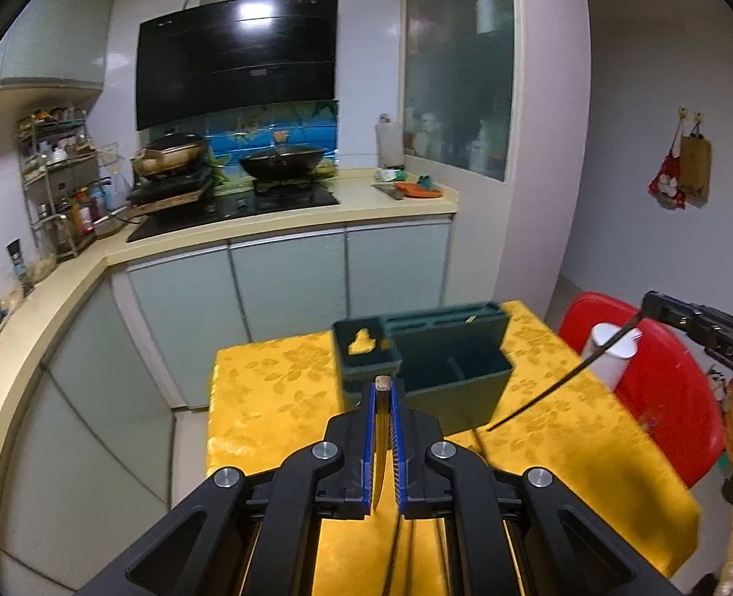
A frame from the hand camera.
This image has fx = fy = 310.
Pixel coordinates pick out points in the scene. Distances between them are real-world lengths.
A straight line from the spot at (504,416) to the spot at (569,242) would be 2174 millimetres long.
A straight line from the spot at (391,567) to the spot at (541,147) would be 966 millimetres long.
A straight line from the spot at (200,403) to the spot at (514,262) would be 1306 millimetres long.
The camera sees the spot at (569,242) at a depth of 1998 millimetres.
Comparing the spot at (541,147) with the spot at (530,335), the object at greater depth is the spot at (541,147).
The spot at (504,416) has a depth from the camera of 409 millimetres.
